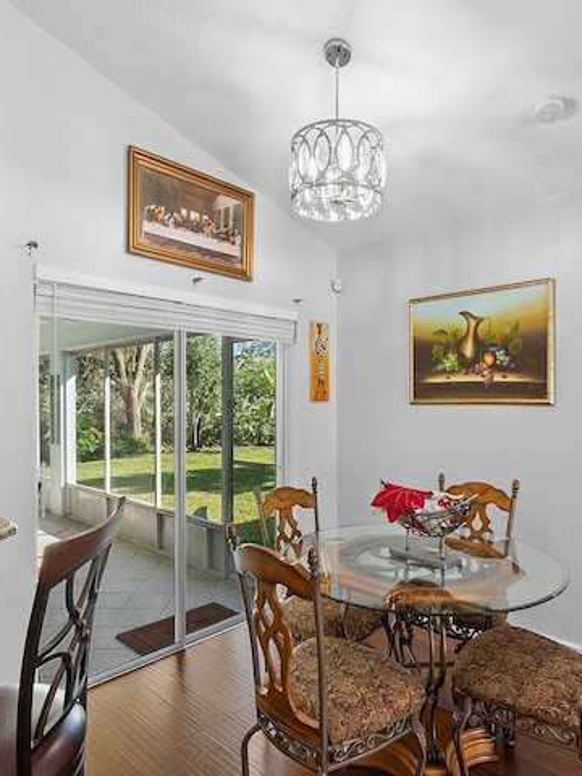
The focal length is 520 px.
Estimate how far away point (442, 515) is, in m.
2.06
